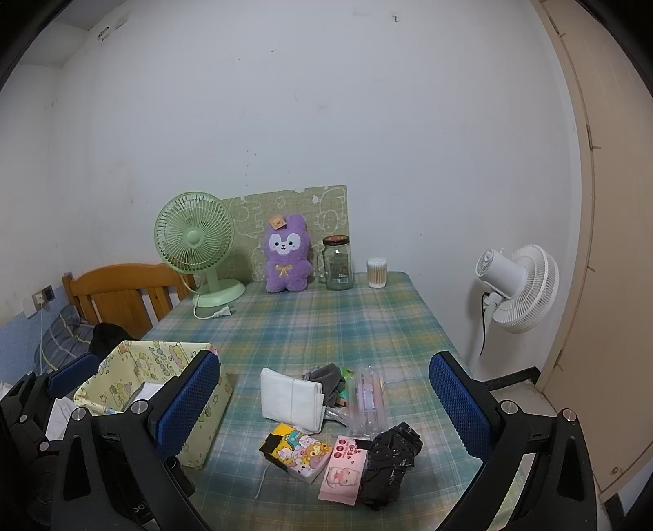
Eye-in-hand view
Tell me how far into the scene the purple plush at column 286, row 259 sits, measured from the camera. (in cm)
about 68.7 centimetres

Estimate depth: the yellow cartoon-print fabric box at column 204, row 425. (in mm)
about 251 millimetres

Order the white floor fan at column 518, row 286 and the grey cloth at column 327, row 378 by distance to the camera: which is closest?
the grey cloth

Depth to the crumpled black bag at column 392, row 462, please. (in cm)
about 19.7 centimetres

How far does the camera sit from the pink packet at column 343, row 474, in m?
about 0.212 metres

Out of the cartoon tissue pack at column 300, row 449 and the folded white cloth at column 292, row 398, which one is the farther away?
the folded white cloth

